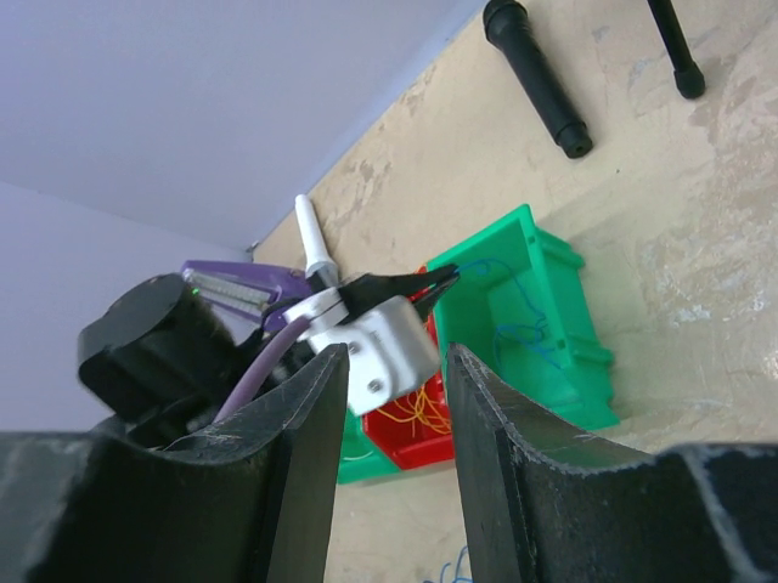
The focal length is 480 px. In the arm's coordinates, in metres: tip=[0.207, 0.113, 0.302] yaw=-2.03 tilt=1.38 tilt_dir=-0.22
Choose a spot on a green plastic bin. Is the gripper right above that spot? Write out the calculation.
Green plastic bin: pixel (481, 304)
Going straight down, the gripper lands at: (728, 428)
Gap right in the image ≈ -0.183 m
Gap up in the image ≈ 0.140 m
Image right, in the arm's axes = (cos(yaw), sin(yaw)) = (cos(-2.03), sin(-2.03)) = (-0.443, -0.896)
Image up, in the arm's axes = (-sin(yaw), cos(yaw)) = (0.896, -0.443)
Move = gap right × image right + gap up × image up = -0.183 × (-0.443, -0.896) + 0.140 × (0.896, -0.443) = (0.207, 0.102) m
New position = tip + move = (0.207, 0.113) + (0.207, 0.102) = (0.414, 0.215) m
Length of the move = √(0.207² + 0.102²) = 0.231 m
Lined up (within 0.02 m)? 0.231 ≥ 0.02, so no
